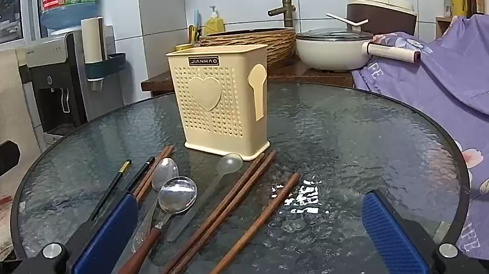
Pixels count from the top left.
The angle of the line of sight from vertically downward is 66°.
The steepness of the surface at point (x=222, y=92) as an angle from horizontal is 85°.
